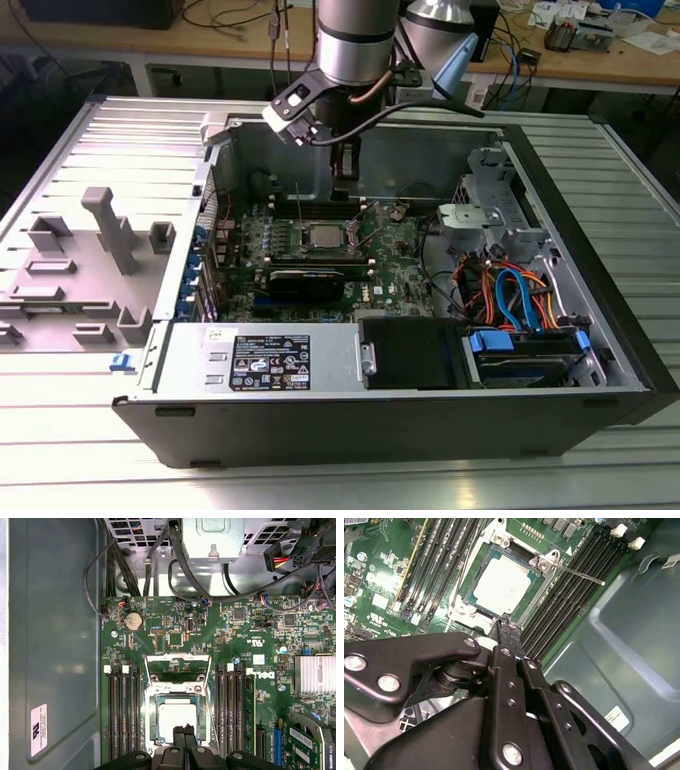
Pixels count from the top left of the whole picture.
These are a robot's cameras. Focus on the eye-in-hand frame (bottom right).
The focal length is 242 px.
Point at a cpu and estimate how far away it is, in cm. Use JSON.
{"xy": [502, 586], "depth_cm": 21.8}
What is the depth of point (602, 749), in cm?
10.1
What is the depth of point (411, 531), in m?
0.201
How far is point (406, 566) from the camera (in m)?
0.214
